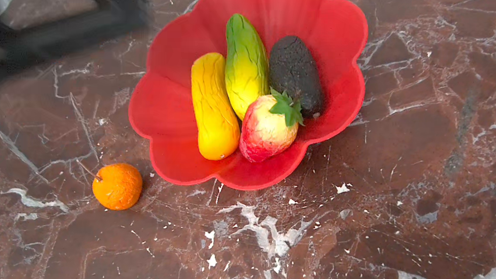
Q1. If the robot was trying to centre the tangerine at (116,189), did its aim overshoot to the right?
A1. Yes

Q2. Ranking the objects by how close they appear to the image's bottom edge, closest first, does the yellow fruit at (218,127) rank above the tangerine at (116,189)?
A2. No

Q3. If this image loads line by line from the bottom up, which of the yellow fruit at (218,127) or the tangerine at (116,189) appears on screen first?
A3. The tangerine

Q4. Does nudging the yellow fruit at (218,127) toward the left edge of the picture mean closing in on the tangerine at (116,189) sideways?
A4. Yes

